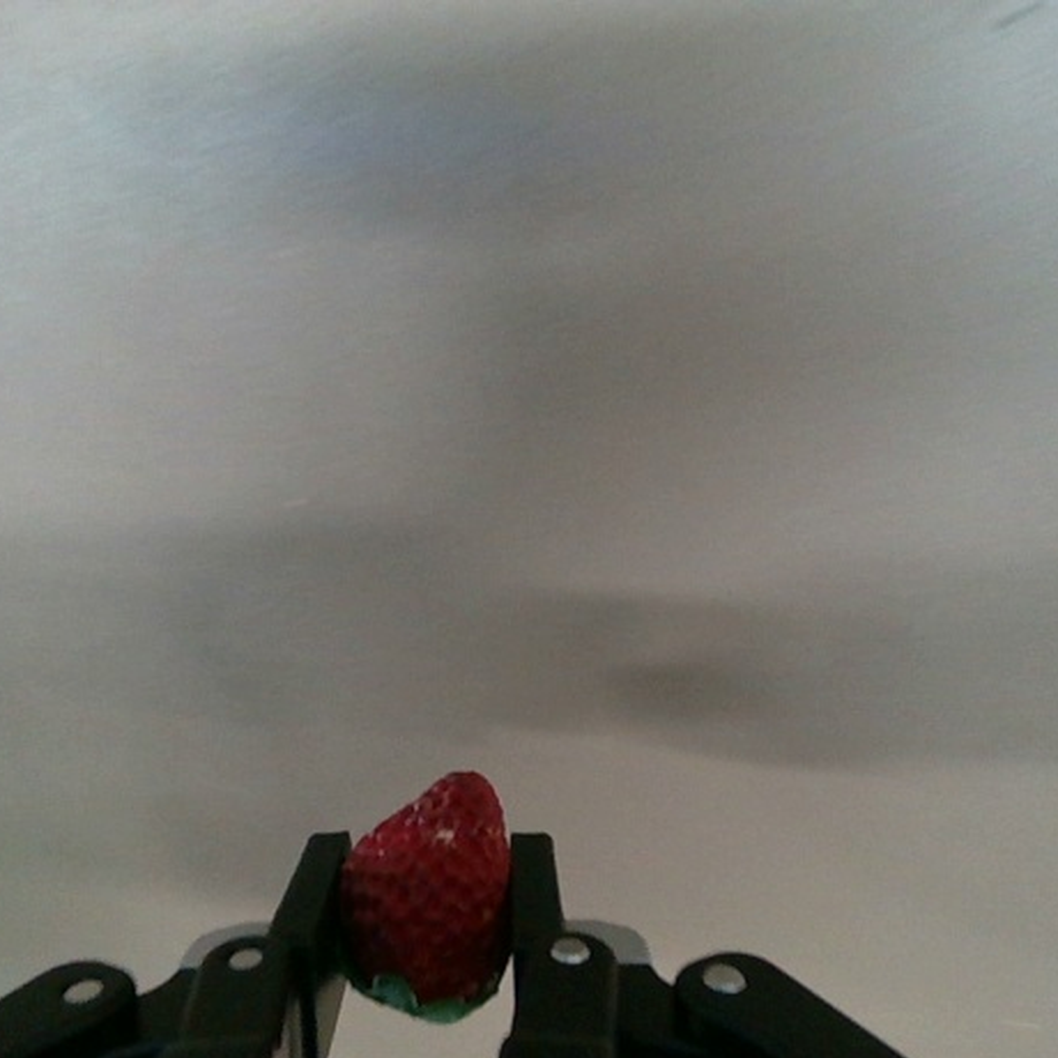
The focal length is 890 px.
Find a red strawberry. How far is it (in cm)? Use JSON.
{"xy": [424, 884], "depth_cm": 13.3}
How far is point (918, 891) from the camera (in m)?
0.206
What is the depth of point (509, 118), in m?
0.155
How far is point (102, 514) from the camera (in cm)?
22.7
